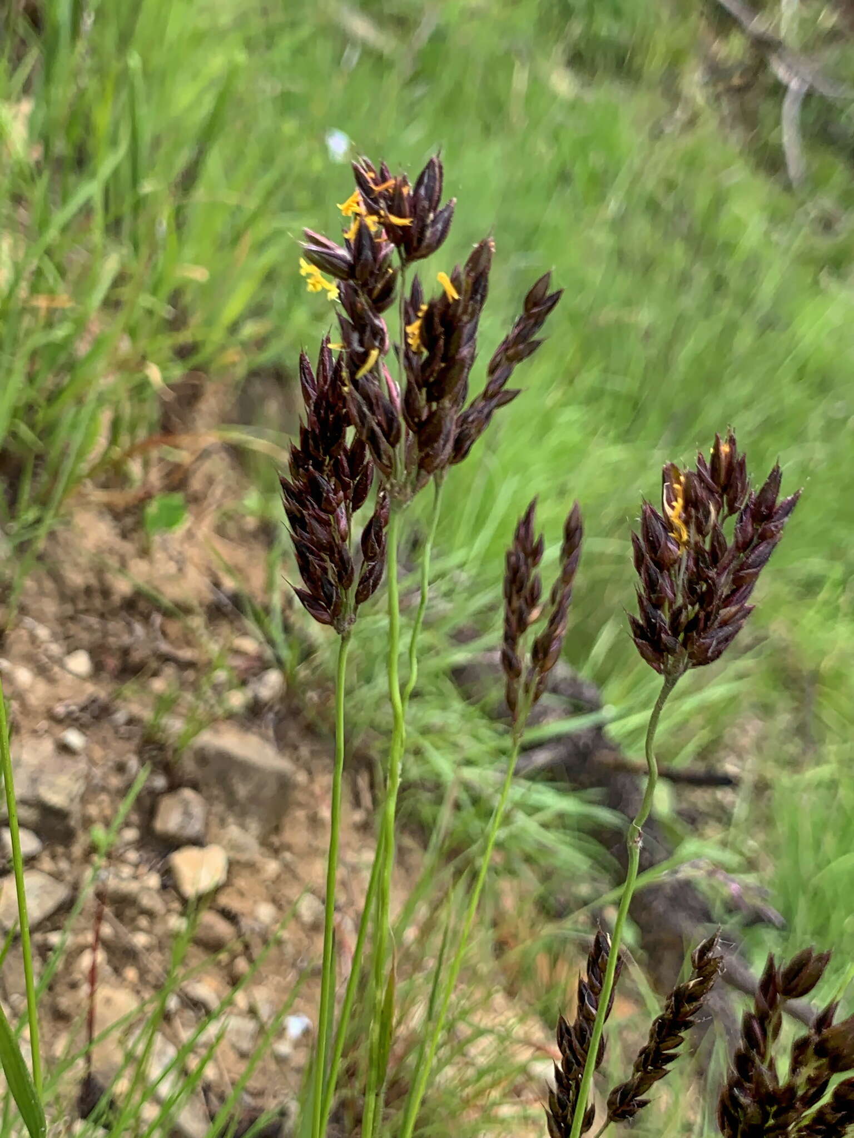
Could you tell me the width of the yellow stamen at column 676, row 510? The yellow stamen at column 676, row 510: about 0.003 metres.
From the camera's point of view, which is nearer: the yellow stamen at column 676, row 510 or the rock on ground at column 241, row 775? The yellow stamen, I think.
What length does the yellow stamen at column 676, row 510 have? close to 0.011 metres
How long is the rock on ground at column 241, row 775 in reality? I'd say 0.039 metres.
